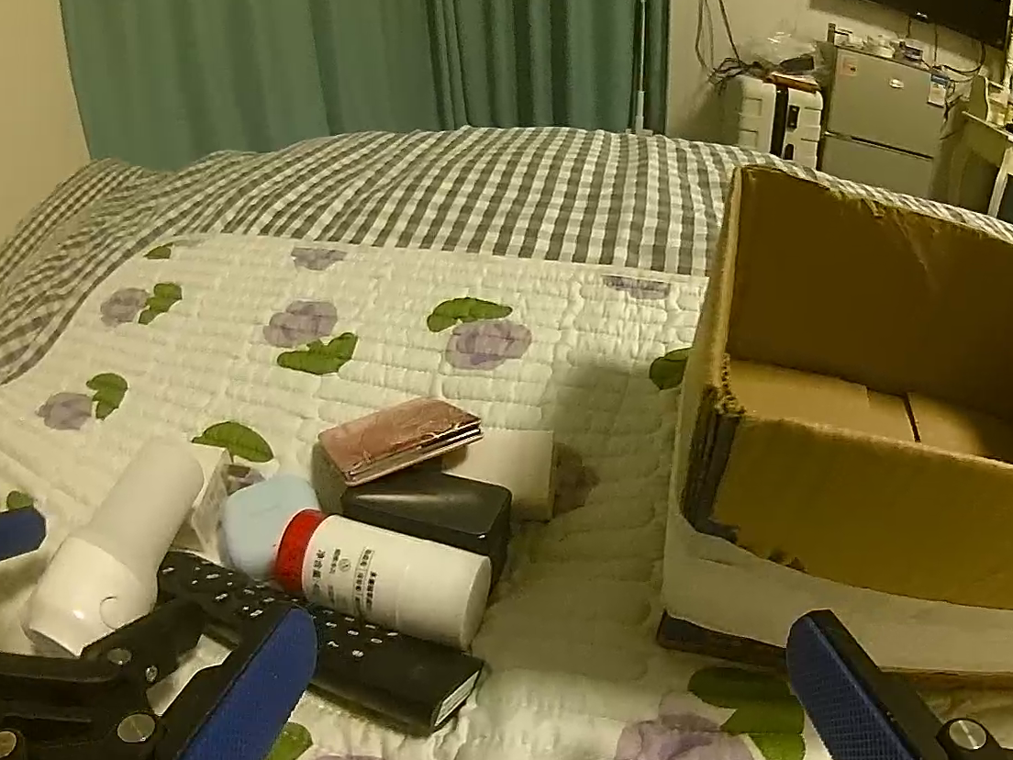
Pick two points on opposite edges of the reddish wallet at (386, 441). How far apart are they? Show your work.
True span ≈ 7.2 cm
Edge pixels: (323, 464), (470, 413)
Span in the image = √((470 - 323)² + (464 - 413)²) = 156 px
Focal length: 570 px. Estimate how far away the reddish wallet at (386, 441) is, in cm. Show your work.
Depth = focal length × true span / span in the image = 570 × 7.2 / 156 = 26.3 cm
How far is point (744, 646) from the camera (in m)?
0.17
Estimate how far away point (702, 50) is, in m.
1.66
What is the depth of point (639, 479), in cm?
26.4
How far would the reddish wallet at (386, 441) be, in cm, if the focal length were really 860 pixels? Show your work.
Depth = focal length × true span / span in the image = 860 × 7.2 / 156 = 39.7 cm
